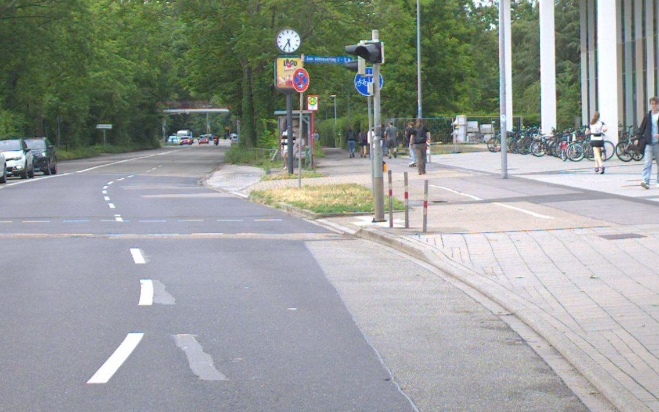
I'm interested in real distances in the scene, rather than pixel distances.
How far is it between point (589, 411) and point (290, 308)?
684cm

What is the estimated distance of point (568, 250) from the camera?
77.9 feet

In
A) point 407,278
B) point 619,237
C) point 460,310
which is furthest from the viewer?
point 619,237

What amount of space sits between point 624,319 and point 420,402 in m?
4.61

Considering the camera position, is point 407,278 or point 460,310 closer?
point 460,310

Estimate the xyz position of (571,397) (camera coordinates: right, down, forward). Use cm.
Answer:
(140, 110, 1151)

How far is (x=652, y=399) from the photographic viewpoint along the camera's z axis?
11.1 m

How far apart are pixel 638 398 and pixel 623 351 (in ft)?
7.97

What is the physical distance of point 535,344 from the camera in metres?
14.3

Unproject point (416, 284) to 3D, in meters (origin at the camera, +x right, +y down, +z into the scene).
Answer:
(0.88, 0.79, 20.21)

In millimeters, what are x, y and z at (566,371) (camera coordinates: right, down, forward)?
(1528, 1054, 12782)

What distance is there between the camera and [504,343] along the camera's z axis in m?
14.6

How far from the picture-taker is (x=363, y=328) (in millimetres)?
15467

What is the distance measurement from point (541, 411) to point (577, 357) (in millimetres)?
2733

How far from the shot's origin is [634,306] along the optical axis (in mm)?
16638

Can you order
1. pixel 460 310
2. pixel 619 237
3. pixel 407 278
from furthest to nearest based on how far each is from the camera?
pixel 619 237, pixel 407 278, pixel 460 310

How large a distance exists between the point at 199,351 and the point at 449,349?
1.78m

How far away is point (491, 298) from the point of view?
18.5 meters

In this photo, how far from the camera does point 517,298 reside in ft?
59.7

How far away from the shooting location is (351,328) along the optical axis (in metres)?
15.7

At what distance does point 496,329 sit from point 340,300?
3.32 metres
